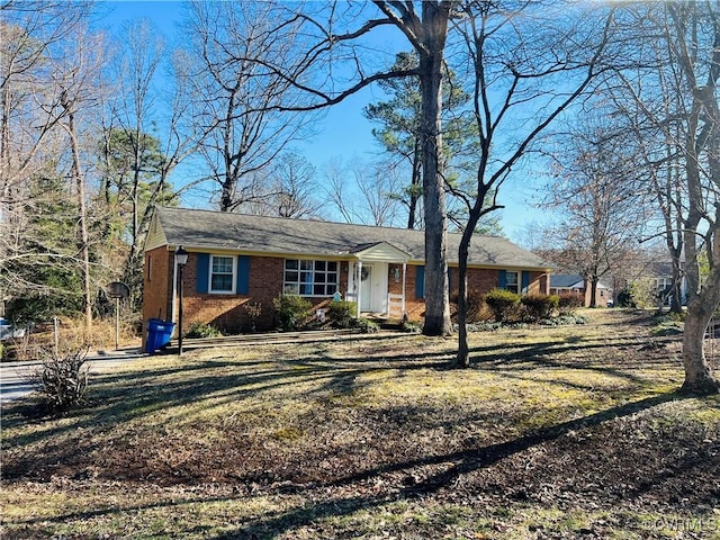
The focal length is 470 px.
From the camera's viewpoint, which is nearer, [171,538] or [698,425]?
[171,538]

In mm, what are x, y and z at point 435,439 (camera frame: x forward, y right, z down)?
(5113, 833, 1857)

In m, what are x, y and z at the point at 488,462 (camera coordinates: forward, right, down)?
(4.57, 1.26, 1.89)

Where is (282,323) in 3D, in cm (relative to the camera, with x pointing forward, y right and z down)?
(1612, -267, 185)

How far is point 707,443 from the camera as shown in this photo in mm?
4781

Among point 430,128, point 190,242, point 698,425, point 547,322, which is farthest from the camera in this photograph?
point 547,322

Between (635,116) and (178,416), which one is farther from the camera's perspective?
(635,116)

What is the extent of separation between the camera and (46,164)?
48.7 feet

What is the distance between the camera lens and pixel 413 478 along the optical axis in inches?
170

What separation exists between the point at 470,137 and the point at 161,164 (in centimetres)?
1827

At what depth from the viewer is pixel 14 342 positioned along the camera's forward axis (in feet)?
51.6

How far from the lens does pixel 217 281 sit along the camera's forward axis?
15.6 meters

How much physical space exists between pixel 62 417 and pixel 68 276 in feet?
47.9

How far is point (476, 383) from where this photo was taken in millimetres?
7156

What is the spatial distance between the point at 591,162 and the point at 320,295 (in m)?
11.8

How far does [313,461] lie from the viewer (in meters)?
4.75

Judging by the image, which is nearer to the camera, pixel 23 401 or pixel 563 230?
pixel 23 401

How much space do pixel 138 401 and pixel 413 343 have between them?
701cm

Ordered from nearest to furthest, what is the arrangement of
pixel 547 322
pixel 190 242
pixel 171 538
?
pixel 171 538, pixel 190 242, pixel 547 322

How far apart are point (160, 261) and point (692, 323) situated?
1567cm

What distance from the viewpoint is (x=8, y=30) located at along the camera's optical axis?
30.8 ft

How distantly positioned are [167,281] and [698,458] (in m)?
14.6

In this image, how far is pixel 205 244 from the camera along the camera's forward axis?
15156 millimetres
